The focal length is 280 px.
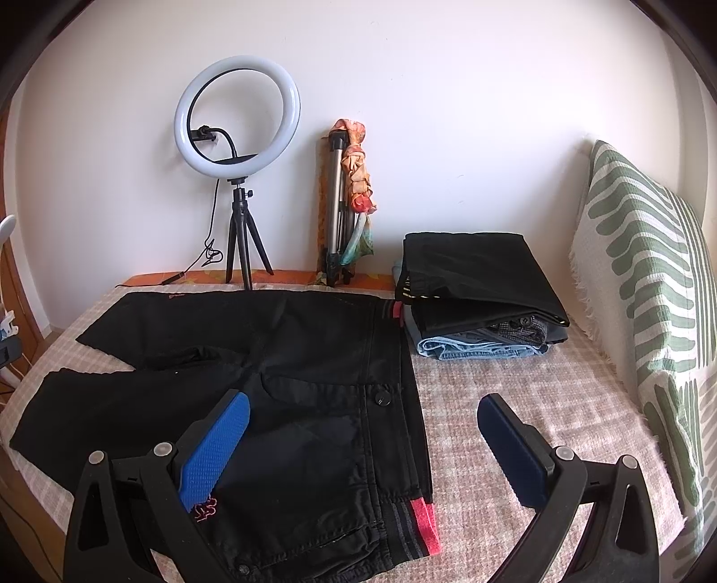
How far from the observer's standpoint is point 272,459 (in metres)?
0.220

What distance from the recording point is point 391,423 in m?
0.269

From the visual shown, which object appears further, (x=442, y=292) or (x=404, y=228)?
(x=404, y=228)

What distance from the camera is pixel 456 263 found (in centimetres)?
39.7

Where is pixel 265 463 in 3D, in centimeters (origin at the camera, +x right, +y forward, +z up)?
(-8.9, 21.5, -14.0)

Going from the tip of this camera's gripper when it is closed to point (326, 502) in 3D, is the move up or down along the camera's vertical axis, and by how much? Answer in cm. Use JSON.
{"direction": "down", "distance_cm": 12.2}

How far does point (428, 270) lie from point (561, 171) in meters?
0.450

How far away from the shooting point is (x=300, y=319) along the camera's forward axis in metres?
0.415

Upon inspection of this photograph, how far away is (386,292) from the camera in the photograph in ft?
1.740

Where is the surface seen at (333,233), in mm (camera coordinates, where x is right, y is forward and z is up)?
(-51, 483, 138)

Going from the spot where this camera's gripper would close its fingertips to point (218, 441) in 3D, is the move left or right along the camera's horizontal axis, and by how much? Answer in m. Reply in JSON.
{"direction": "left", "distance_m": 0.049}

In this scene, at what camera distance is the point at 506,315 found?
1.010ft

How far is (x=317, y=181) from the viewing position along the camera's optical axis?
506mm

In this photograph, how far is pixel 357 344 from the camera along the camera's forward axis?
14.74 inches

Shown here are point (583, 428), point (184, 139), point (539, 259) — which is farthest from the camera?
point (539, 259)

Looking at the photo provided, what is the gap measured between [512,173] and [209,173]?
60.5 cm

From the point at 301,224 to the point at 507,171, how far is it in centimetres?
45.5

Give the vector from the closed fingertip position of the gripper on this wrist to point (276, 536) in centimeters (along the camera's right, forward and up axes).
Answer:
(-6.7, 2.2, -13.7)

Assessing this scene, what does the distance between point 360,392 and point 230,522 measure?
0.647ft

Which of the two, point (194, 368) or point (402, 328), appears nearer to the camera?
point (194, 368)

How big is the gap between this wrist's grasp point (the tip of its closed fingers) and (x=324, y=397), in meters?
0.179

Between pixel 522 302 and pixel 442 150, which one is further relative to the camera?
pixel 442 150

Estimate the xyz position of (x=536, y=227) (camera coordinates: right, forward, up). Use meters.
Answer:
(0.399, 0.518, 0.191)

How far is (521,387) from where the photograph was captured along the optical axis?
31.7 centimetres

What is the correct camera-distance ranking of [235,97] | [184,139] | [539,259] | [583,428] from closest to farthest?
[583,428] < [184,139] < [235,97] < [539,259]

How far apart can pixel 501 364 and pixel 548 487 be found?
343 millimetres

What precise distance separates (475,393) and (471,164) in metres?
0.434
